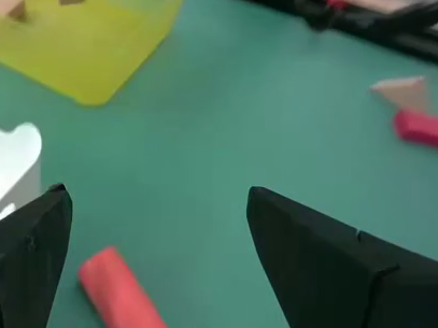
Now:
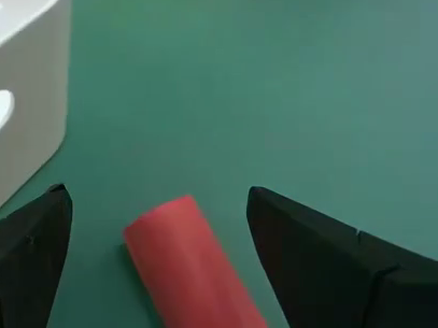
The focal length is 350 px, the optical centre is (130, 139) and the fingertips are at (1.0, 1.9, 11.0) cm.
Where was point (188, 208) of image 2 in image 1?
[114, 255]
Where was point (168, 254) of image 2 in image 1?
[104, 282]
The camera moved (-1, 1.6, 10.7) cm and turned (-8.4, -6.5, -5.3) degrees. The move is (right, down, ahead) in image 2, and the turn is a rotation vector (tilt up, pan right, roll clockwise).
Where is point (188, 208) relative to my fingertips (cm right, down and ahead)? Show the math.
In image 1: (114, 255)
Lens distortion: small
Without the rotation = (114, 255) rotated by (8.4, 6.5, 5.3) degrees = (146, 200)
Shift in x = 146 - 188 = -42 px
Pixels from centre = 146 - 130 = 16 px
Depth = (focal length · move right - pixels from centre · move ahead) / shift = (350 · (-1) - 16 · 10.7) / (-42) = (-350 - 171.2) / (-42) = -521.2 / (-42) = 12.4 cm
Right of the camera = (x - centre x) · depth / focal length = (188 - 130) · 12.4 / 350 = 2.1 cm
Down from the camera = (y - centre y) · depth / focal length = (208 - 139) · 12.4 / 350 = 2.4 cm
Offset = (right, down, depth) - fingertips = (2.1, 2.4, 12.4) - (1.0, 1.9, 11.0) = (1.1, 0.5, 1.4) cm
Is that point where the fingertips would close? maybe
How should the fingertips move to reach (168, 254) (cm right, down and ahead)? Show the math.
In image 1: (104, 282)
Lens distortion: small
Without the rotation = (104, 282) rotated by (8.4, 6.5, 5.3) degrees = (134, 224)
Shift in x = 134 - 168 = -34 px
Pixels from centre = 134 - 130 = 4 px
Depth = (focal length · move right - pixels from centre · move ahead) / shift = (350 · (-1) - 4 · 10.7) / (-34) = (-350 - 42.8) / (-34) = -392.8 / (-34) = 11.6 cm
Right of the camera = (x - centre x) · depth / focal length = (168 - 130) · 11.6 / 350 = 1.3 cm
Down from the camera = (y - centre y) · depth / focal length = (254 - 139) · 11.6 / 350 = 3.8 cm
Offset = (right, down, depth) - fingertips = (1.3, 3.8, 11.6) - (1.0, 1.9, 11.0) = (0.3, 1.9, 0.6) cm
Is that point where the fingertips would close? no
